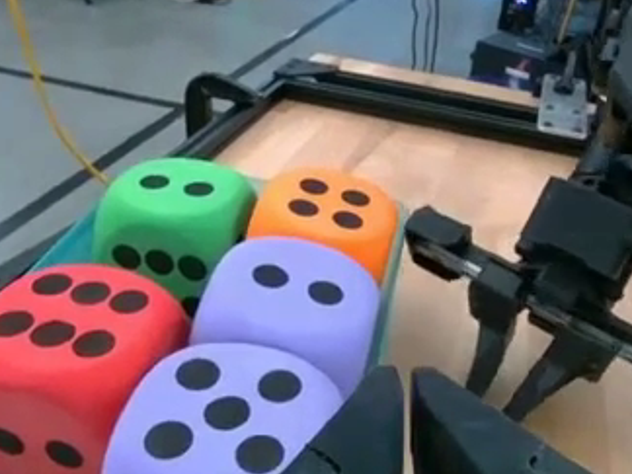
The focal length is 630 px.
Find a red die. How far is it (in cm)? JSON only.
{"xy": [61, 346], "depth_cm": 23.9}
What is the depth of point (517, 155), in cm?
63.3
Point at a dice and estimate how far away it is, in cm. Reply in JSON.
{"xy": [231, 406], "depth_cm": 22.6}
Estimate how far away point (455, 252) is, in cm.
35.4
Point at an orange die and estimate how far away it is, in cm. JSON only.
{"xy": [322, 205], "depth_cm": 33.4}
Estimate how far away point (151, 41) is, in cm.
330.0
